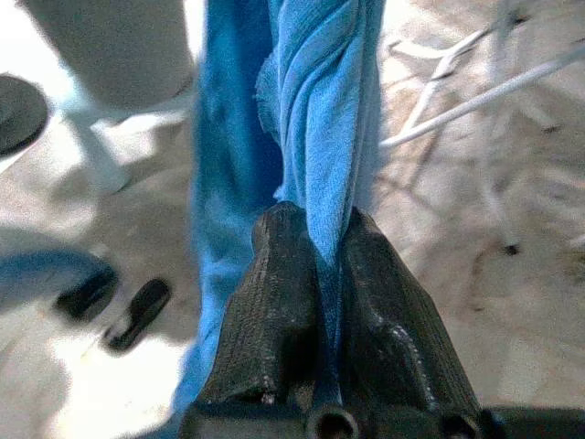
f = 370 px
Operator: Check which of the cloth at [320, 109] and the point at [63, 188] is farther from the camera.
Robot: The point at [63, 188]
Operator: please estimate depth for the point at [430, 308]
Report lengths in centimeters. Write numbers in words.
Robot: Six centimetres
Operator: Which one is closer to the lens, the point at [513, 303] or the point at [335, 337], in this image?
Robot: The point at [335, 337]
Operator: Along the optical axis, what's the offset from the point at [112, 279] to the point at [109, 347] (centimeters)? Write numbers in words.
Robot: Twenty-two centimetres
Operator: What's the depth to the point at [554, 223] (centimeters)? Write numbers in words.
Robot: One hundred four centimetres
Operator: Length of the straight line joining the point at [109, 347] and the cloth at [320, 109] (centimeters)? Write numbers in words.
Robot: Eighty-eight centimetres
